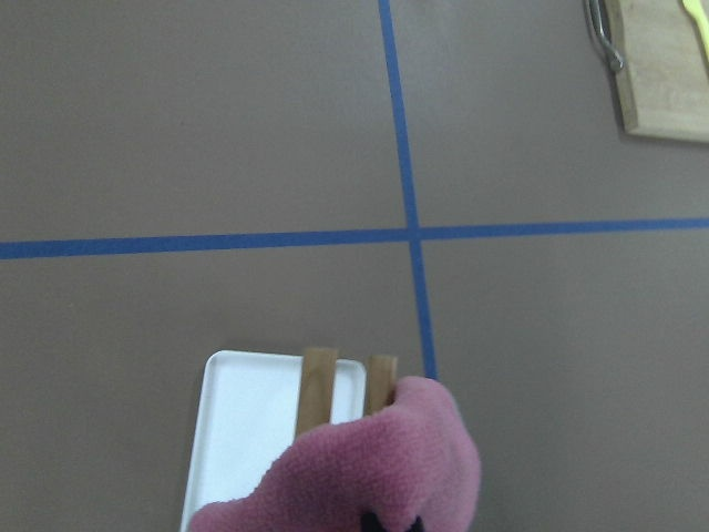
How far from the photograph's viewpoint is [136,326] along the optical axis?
31.6cm

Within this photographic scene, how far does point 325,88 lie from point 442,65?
0.354 ft

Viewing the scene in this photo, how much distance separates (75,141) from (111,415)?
0.555 ft

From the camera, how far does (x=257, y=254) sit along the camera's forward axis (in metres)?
0.349

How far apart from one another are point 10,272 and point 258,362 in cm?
15.4

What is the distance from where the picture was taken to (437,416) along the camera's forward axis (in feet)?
0.466

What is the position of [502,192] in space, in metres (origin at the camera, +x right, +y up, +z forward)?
(0.122, 0.063, 0.426)

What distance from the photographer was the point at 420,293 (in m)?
0.386

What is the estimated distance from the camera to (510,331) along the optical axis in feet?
1.336

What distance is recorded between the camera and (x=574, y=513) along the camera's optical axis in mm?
401

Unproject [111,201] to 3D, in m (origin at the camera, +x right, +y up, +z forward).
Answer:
(-0.152, 0.042, 0.322)

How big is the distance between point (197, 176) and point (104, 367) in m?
0.133

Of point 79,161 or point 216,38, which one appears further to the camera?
point 216,38

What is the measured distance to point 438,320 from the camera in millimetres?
387

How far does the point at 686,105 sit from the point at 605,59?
9.3 cm

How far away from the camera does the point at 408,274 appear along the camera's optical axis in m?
0.385

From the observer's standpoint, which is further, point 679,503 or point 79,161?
point 679,503

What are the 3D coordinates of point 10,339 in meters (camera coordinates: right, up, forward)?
(-0.196, -0.040, 0.292)

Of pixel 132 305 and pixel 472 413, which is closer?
pixel 132 305

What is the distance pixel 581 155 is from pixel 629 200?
0.212 feet

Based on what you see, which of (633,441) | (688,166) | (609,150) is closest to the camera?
(633,441)

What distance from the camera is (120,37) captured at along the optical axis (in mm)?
340

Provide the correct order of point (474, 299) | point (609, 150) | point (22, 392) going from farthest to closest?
point (609, 150)
point (474, 299)
point (22, 392)
